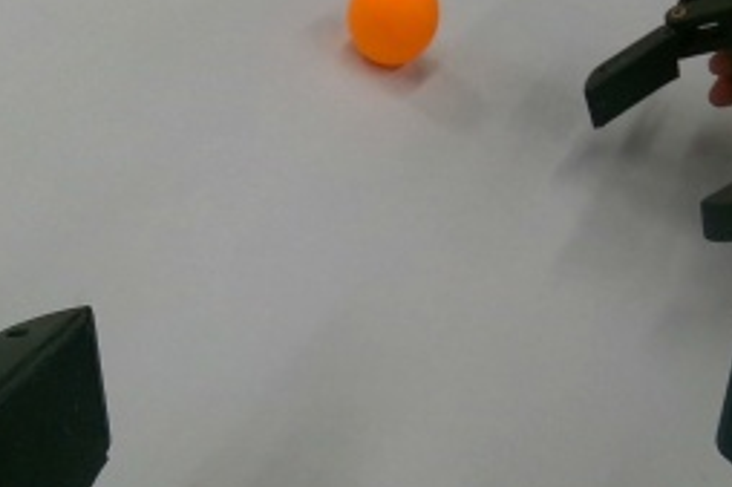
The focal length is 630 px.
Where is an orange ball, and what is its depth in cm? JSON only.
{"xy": [378, 30], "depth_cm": 26.2}
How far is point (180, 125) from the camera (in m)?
0.24
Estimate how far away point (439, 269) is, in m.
0.23
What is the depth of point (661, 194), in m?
0.28
